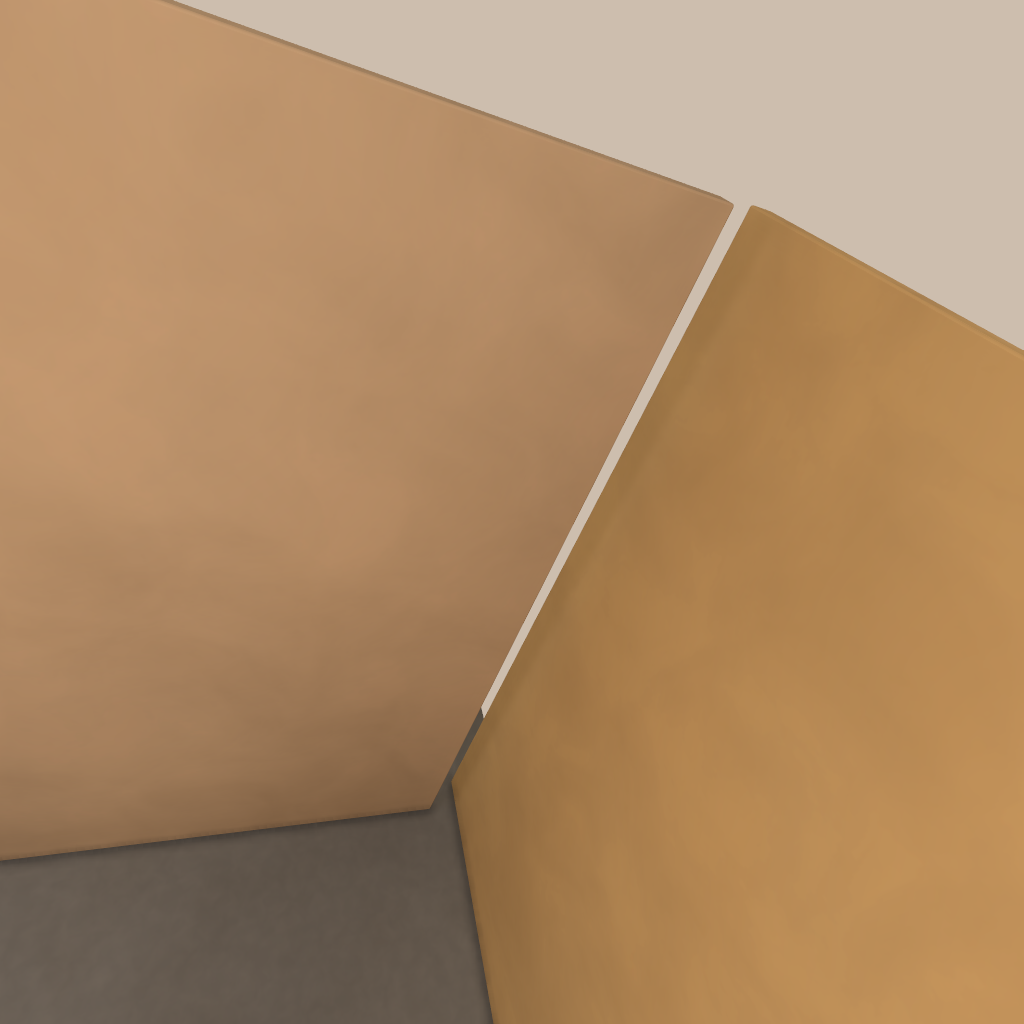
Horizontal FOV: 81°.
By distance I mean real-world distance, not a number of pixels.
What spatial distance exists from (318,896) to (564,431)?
1769 mm

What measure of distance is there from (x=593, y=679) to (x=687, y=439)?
24.89 inches

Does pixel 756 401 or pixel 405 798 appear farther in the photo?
pixel 405 798

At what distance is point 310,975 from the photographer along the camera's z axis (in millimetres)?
1791

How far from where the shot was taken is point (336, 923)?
6.263 feet

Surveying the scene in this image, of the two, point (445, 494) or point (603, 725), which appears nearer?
point (445, 494)

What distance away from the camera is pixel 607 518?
145.3 centimetres

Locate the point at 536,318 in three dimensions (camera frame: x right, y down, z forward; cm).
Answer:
(4.2, -33.3, 102.3)

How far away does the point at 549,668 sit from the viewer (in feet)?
5.49

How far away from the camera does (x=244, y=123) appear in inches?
29.43

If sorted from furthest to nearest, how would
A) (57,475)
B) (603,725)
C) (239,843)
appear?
1. (239,843)
2. (603,725)
3. (57,475)

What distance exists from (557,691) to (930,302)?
3.974ft

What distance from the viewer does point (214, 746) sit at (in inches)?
64.64

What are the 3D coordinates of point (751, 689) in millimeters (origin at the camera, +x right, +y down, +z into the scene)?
(402, 298, 997)

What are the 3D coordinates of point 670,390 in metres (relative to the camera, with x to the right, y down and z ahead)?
(0.336, -0.258, 1.261)

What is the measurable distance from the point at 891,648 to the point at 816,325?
49.6 centimetres

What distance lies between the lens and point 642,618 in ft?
4.24

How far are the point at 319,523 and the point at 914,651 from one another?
102.1 cm

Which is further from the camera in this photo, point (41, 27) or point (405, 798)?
point (405, 798)

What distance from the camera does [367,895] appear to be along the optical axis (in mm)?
1994

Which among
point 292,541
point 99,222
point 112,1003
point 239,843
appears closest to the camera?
point 99,222

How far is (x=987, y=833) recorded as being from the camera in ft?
2.19

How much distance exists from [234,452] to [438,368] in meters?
0.39
